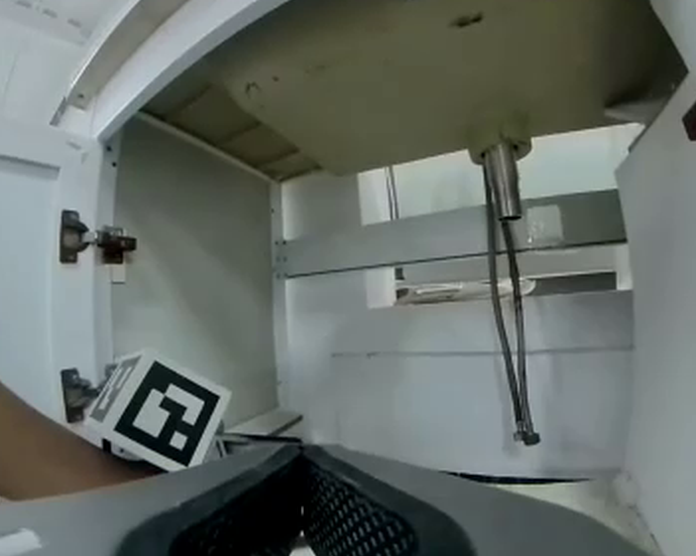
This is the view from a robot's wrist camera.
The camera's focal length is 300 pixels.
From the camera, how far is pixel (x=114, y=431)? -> 127 millimetres
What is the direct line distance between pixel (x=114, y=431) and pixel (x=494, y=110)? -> 456 millimetres
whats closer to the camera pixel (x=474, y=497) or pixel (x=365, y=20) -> pixel (x=474, y=497)
